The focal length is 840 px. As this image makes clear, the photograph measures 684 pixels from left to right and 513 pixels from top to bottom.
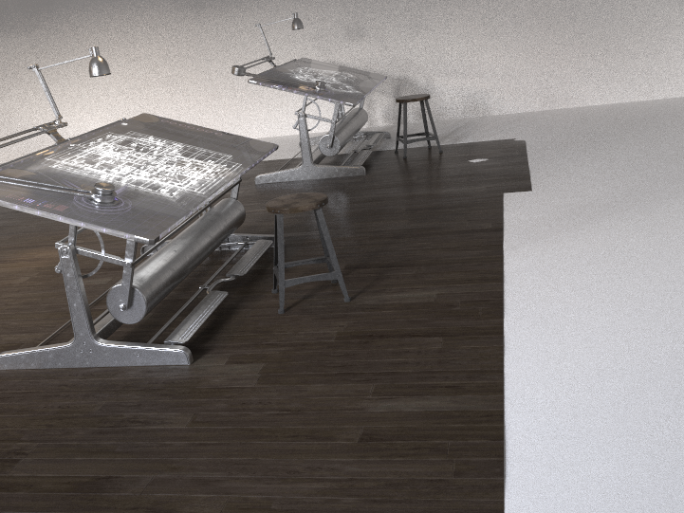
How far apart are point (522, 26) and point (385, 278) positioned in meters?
5.48

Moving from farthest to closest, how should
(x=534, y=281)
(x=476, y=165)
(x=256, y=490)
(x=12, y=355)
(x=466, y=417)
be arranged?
(x=476, y=165) → (x=534, y=281) → (x=12, y=355) → (x=466, y=417) → (x=256, y=490)

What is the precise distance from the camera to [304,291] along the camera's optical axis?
14.6 feet

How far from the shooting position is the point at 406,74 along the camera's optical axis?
9397mm

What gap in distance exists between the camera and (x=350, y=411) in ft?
10.2

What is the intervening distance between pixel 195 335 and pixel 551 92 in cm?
634

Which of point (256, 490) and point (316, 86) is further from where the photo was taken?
point (316, 86)

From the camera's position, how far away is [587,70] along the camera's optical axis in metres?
9.06

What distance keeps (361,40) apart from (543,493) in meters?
7.55

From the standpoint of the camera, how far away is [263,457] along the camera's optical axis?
112 inches

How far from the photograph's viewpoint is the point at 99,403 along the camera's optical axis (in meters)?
3.41

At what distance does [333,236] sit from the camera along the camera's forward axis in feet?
17.7

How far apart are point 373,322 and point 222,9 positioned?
6612 mm

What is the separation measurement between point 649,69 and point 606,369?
6.61 meters

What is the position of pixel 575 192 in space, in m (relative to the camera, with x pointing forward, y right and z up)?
(5.75, 1.57, 0.44)

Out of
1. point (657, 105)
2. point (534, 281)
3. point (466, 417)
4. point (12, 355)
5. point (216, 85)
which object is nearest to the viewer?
point (466, 417)

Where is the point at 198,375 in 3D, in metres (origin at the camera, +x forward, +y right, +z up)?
(3.56, -0.61, -0.51)

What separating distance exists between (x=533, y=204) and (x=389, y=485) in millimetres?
3340

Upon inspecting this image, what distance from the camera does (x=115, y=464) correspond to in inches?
115

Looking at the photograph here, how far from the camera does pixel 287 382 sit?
11.1 feet

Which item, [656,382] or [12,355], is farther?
[12,355]

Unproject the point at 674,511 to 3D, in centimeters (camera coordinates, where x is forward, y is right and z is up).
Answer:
(235, 91, -70)

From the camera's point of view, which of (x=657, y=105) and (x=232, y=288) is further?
(x=657, y=105)
